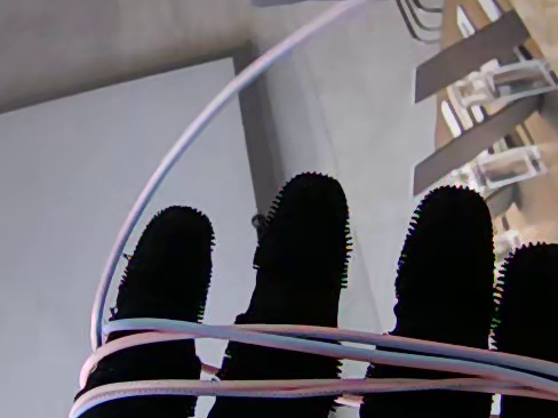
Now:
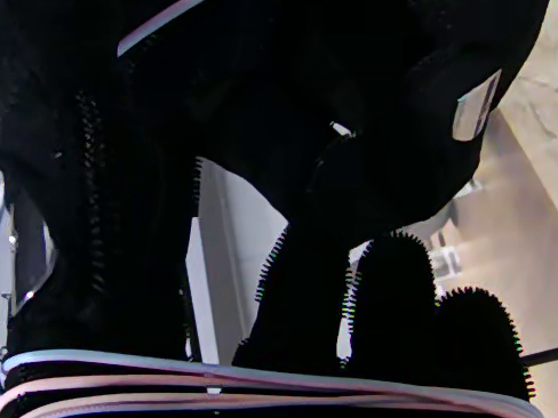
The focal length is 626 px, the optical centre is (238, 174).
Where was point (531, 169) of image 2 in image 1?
out of view
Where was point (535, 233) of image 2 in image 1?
out of view
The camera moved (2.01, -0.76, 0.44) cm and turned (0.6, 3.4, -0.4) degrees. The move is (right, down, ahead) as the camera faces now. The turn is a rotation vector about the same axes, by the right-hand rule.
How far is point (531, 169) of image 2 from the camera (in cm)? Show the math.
Same point in image 1: out of view, so can't triangulate
Estimated depth: about 56.8 cm
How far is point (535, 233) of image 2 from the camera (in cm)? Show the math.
Same point in image 1: out of view, so can't triangulate
Estimated depth: about 54.0 cm
